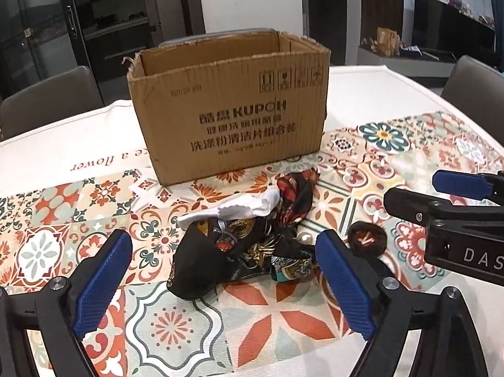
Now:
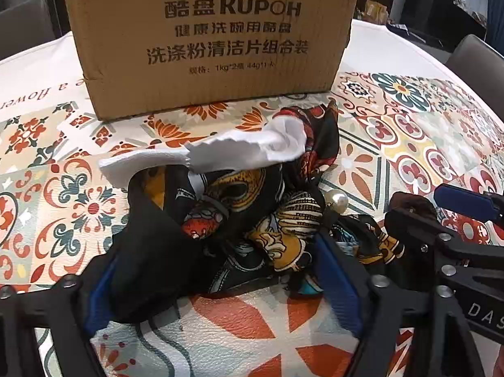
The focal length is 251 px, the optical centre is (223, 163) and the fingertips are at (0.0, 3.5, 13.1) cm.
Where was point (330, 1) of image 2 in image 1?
[306, 93]
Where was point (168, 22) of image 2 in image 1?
[202, 126]
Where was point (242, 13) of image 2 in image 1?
[247, 115]
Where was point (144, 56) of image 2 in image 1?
[189, 147]
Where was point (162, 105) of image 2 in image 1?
[202, 174]
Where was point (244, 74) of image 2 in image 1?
[253, 150]
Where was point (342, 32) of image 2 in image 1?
[320, 111]
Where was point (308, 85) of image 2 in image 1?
[301, 150]
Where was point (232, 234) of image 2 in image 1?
[240, 250]
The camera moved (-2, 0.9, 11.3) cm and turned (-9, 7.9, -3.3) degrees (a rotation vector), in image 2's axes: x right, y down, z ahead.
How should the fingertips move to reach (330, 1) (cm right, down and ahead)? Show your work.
Same point in image 1: (306, 93)
Lens distortion: too large to triangulate
Depth ≈ 15.7 cm
Right of the camera ≈ 8.6 cm
Down from the camera ≈ -13.0 cm
From the fingertips = (right, down, depth) - fingertips = (8.6, -13.0, 15.7) - (0.0, 3.5, 13.1) = (8.6, -16.5, 2.6) cm
Between the fingers? no
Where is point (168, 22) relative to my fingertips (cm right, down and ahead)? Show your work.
Same point in image 1: (202, 126)
Lens distortion: too large to triangulate
Depth ≈ 14.7 cm
Right of the camera ≈ -3.7 cm
Down from the camera ≈ -9.6 cm
From the fingertips = (right, down, depth) - fingertips = (-3.7, -9.6, 14.7) - (0.0, 3.5, 13.1) = (-3.7, -13.1, 1.6) cm
Between the fingers? no
